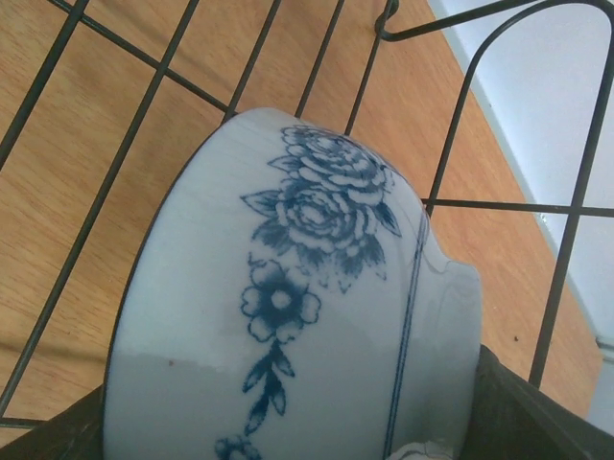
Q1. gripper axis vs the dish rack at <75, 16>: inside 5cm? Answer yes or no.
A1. no

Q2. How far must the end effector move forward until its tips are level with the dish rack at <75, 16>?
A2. 4.9cm

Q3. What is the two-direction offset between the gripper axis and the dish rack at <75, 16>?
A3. 6.6cm left, 8.0cm up

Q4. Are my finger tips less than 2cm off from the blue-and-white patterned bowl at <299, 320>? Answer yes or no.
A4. no

